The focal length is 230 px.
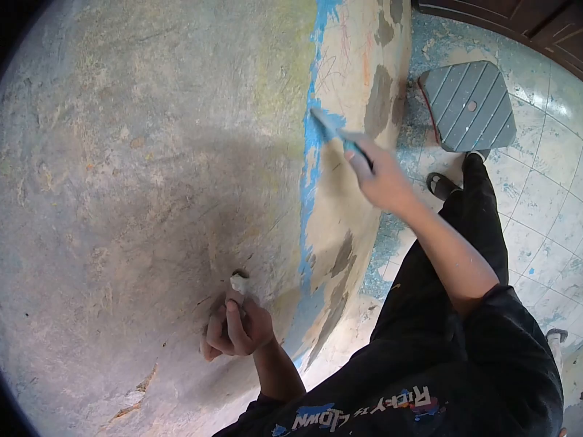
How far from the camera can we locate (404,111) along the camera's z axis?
89.3 centimetres

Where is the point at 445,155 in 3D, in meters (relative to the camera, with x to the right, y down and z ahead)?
(0.741, -0.318, 0.872)

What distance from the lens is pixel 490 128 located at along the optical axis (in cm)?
40.4

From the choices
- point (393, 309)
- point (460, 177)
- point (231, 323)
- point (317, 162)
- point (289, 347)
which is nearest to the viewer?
point (231, 323)

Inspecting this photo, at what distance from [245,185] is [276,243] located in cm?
13.3

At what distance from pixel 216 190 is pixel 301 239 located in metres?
0.246

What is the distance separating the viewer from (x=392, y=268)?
1.386 metres

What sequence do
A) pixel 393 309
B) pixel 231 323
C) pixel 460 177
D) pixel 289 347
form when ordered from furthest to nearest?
pixel 460 177, pixel 289 347, pixel 393 309, pixel 231 323

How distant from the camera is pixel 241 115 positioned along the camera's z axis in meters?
0.225

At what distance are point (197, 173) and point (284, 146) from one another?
14.4 centimetres

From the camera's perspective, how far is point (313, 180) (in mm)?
409

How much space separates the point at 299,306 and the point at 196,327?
0.354 metres

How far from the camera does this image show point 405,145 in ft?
3.241

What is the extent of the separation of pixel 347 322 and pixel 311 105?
1.523 meters

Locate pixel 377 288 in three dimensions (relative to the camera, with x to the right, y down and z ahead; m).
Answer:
(0.636, 0.523, 1.536)

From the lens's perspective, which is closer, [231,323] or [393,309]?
[231,323]

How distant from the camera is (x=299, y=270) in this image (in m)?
0.491

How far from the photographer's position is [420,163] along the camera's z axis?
98.1 cm

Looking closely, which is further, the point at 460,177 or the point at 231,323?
the point at 460,177

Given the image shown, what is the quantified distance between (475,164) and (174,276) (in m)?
1.084

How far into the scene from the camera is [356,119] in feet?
1.586

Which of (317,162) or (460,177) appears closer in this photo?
(317,162)

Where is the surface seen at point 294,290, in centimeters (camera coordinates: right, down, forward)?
(0.6, 16.7, 50.4)
